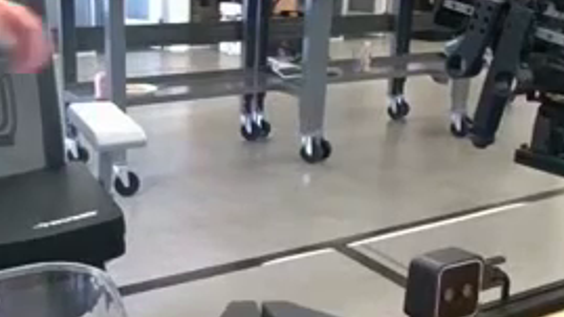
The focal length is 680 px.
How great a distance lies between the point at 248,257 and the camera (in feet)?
8.831

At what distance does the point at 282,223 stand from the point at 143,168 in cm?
101.2

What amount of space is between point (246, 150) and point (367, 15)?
1.404m

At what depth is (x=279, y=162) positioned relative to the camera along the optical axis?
395.1 centimetres

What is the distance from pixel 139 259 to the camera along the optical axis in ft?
8.574

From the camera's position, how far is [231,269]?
8.604 feet

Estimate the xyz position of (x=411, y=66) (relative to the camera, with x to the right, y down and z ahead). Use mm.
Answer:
(950, -677, 5277)

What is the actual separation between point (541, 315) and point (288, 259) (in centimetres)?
222.6

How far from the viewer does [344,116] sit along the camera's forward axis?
5072mm

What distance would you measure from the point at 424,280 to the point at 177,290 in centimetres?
207.0

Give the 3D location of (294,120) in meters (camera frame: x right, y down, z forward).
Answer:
(0.073, -0.259, 4.887)

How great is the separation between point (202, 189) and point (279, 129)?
1.412 m

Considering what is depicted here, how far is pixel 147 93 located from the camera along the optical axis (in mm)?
4303

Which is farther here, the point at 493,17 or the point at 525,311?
the point at 493,17

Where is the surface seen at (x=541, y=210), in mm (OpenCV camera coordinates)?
(1225, 258, 3371)

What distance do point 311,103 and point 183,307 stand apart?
2265 millimetres

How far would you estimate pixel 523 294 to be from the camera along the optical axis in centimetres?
54.7

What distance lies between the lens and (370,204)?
334.6 centimetres

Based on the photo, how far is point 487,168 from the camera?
4.017 metres
